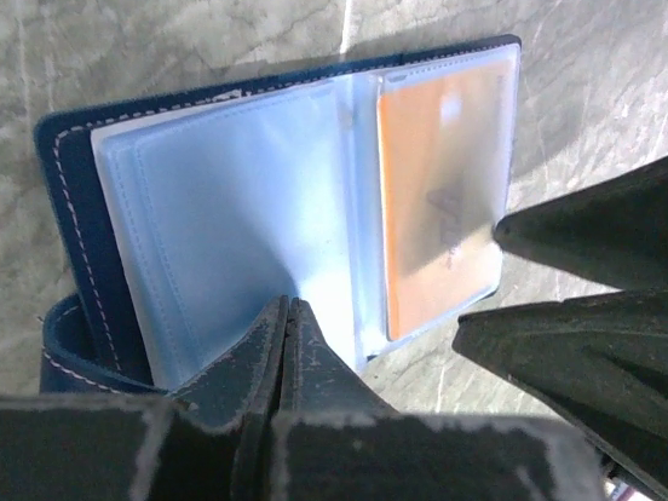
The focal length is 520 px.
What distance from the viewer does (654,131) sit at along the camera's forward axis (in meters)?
0.290

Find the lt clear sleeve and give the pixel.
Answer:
[225, 207]

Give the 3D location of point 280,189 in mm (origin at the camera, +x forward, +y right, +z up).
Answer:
(135, -14, 16)

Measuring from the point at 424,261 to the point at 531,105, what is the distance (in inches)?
3.26

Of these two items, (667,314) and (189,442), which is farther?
(667,314)

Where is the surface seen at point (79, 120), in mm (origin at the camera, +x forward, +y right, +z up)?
(104, -52, 27)

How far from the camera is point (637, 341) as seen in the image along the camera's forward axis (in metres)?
0.123

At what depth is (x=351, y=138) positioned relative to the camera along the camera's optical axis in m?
0.144

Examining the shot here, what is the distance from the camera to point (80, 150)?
0.103 m

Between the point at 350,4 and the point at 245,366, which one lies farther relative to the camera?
the point at 350,4

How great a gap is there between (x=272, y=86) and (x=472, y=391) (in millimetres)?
183

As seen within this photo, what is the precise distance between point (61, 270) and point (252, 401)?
6.5cm

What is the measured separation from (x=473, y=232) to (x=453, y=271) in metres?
0.016

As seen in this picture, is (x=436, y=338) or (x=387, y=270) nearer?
(x=387, y=270)

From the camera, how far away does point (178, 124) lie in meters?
0.115

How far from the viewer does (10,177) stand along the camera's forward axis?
0.338 ft

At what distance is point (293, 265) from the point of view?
0.476ft

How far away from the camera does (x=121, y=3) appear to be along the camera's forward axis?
4.16 inches
